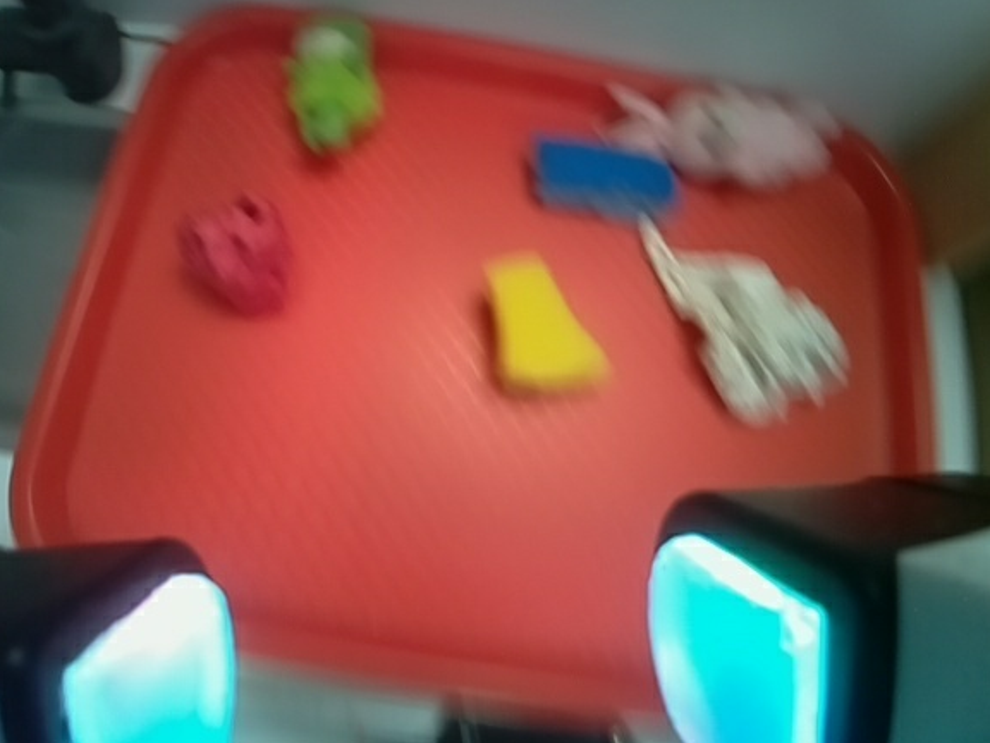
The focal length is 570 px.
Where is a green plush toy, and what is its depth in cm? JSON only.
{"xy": [334, 100], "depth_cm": 25.6}
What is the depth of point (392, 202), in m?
0.276
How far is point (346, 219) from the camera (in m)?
0.272
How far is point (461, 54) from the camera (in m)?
0.286
